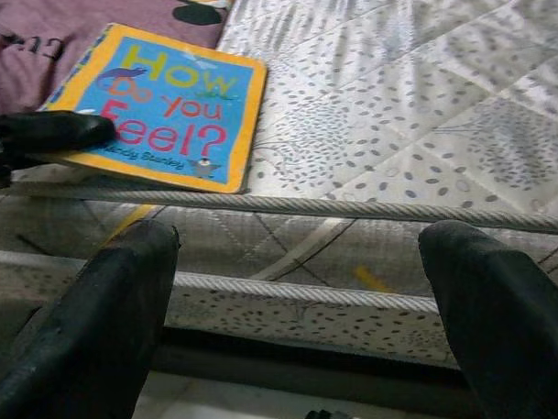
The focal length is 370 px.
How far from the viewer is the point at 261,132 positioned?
0.332 metres

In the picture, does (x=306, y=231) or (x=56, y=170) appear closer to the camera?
(x=306, y=231)

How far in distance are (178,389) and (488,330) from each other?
0.628m

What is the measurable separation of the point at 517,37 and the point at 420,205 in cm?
25.4

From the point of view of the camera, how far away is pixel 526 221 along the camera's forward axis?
0.793ft

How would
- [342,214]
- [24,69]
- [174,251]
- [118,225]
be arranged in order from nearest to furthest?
[174,251]
[342,214]
[118,225]
[24,69]

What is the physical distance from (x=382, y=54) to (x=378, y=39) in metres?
0.030

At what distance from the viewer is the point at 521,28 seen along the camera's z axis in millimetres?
386

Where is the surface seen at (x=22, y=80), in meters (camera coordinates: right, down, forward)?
(-0.232, -0.117, 0.334)

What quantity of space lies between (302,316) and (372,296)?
0.237 feet

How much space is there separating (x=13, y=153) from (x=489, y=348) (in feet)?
0.933

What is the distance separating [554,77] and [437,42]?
11.1 cm

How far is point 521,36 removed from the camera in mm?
377

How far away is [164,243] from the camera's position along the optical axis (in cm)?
8.7

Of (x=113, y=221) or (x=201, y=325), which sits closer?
(x=113, y=221)

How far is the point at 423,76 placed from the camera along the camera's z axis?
35.1cm

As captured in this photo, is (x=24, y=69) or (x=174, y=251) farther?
(x=24, y=69)

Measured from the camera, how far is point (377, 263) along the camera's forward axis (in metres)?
0.266

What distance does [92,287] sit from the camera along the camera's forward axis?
0.062 meters

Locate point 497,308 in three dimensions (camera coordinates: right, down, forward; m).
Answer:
(0.040, 0.018, 0.069)

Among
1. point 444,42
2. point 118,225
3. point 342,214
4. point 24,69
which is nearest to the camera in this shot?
point 342,214

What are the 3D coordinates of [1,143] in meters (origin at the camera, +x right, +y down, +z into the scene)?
(-0.177, -0.042, 0.235)

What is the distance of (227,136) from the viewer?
0.323m
